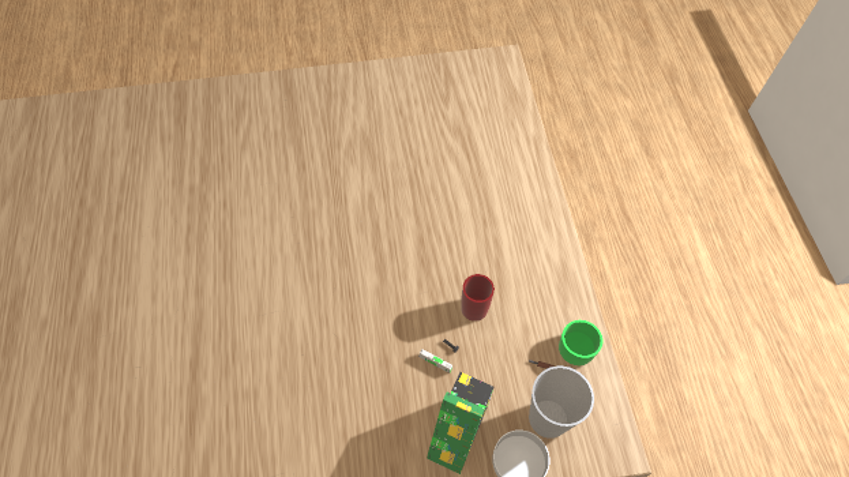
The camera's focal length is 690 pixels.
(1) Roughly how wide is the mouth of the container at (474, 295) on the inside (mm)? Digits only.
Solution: 42
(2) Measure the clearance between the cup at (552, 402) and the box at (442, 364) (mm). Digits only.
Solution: 129
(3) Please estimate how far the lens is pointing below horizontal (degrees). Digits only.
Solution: 60
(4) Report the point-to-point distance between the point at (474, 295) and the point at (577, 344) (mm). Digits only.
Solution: 177
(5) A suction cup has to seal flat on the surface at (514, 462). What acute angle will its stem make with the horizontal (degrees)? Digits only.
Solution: 90
